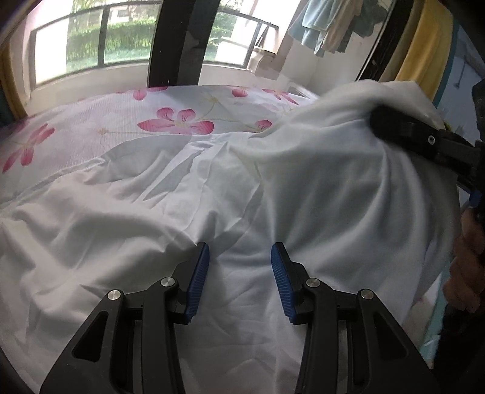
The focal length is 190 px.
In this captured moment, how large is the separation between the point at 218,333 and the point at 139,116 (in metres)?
0.266

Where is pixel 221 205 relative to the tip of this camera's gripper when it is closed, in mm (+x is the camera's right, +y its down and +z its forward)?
(-14, -29, 6)

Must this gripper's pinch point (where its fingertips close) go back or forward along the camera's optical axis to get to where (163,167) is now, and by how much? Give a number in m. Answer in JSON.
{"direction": "forward", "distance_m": 0.040}

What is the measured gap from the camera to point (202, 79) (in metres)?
1.526

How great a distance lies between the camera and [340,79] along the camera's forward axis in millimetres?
1490

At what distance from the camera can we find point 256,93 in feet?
1.244

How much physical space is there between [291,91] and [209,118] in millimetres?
2048

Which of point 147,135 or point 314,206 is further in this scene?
point 147,135

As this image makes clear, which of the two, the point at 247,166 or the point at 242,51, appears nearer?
the point at 247,166

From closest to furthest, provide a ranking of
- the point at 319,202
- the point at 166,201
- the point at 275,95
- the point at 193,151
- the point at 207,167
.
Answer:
the point at 319,202 < the point at 166,201 < the point at 207,167 < the point at 193,151 < the point at 275,95

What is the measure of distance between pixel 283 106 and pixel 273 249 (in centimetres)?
36.0

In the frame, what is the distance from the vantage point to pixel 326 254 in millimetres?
105

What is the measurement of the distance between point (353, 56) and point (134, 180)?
2.167 m

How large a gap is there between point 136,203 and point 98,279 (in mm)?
70

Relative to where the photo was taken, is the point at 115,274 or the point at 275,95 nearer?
the point at 115,274

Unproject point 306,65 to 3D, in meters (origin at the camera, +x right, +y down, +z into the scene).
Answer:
(0.759, -1.537, 1.668)

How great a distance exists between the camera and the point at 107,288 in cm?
8.2

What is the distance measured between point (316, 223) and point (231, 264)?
0.064 meters

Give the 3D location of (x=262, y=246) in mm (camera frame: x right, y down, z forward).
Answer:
(16, 34, 130)

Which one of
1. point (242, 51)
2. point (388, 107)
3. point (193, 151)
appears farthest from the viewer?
point (242, 51)

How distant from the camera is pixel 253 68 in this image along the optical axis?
5.304ft

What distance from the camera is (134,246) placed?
0.322 ft

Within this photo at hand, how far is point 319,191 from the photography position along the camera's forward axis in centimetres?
11.0

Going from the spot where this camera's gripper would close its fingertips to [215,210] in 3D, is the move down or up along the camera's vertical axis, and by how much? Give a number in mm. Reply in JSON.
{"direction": "up", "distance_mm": 27}

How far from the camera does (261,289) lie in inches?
4.59

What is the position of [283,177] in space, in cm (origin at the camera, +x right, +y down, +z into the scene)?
(2.8, -1.4, 12.1)

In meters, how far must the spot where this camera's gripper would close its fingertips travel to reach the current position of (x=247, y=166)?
0.062
